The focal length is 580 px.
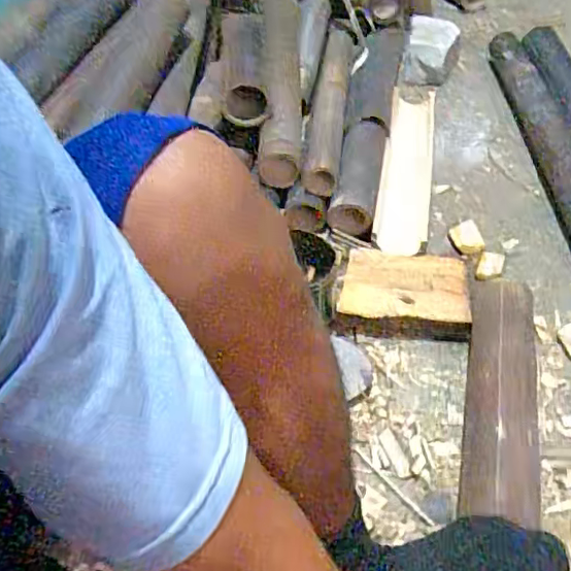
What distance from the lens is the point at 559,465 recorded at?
61.6cm

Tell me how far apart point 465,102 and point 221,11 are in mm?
486

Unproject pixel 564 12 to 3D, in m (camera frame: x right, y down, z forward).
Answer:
(0.614, -0.599, 1.223)

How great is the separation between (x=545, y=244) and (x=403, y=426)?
1.123 ft

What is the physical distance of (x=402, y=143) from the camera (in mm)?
1118

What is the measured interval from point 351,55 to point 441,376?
62.5cm

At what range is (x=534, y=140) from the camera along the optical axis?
3.107ft

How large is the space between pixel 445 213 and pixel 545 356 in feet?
0.92

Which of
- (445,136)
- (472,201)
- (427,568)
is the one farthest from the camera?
(445,136)

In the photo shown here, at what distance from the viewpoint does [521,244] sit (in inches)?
32.05

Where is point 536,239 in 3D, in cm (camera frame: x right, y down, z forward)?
(36.0, -6.6, 80.8)

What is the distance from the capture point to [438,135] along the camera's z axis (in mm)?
1038

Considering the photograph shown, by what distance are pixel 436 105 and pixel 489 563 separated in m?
0.82

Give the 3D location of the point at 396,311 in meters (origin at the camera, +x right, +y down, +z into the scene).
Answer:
(0.141, 0.033, 0.726)

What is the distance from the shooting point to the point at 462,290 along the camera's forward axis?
2.394 feet

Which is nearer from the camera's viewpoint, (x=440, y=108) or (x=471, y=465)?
(x=471, y=465)

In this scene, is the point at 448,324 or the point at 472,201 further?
the point at 472,201

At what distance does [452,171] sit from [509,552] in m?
0.68

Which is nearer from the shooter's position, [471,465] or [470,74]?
[471,465]

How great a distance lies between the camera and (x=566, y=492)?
596 mm

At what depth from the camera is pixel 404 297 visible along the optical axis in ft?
2.40

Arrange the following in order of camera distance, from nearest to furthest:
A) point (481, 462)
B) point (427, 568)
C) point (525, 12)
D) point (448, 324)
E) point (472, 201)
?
point (427, 568) < point (481, 462) < point (448, 324) < point (472, 201) < point (525, 12)

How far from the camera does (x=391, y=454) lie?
652 millimetres
